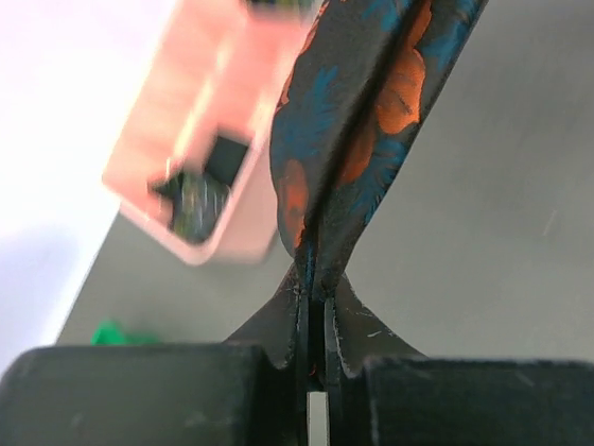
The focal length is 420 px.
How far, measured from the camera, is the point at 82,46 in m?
0.53

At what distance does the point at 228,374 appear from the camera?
0.03m

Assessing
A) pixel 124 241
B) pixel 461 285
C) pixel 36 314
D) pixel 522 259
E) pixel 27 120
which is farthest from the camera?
pixel 36 314

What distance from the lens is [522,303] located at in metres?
0.29

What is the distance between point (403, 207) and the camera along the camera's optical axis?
358 millimetres

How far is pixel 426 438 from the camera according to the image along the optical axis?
29 mm

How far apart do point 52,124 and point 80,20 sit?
135mm

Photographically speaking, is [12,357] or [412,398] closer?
[412,398]

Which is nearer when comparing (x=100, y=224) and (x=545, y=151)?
(x=545, y=151)

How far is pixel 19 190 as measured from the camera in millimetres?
553

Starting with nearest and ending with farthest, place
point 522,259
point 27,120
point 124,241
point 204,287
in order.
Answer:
point 522,259 → point 204,287 → point 27,120 → point 124,241

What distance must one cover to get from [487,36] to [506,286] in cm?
21.3

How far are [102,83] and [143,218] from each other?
0.813 feet

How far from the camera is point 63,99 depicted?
542 millimetres

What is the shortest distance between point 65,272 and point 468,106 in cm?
60.7

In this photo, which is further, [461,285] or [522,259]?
[461,285]

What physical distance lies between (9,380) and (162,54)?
54.3 cm

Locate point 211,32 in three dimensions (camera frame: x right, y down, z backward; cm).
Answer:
(-11.1, -24.8, -54.0)

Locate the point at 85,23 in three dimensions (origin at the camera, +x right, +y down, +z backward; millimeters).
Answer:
(-264, -249, -523)

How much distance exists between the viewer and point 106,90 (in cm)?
57.4

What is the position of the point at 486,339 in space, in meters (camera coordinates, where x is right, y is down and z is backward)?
(0.140, 0.086, -0.298)

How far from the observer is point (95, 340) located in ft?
1.56

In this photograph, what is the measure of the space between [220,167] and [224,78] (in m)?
0.11
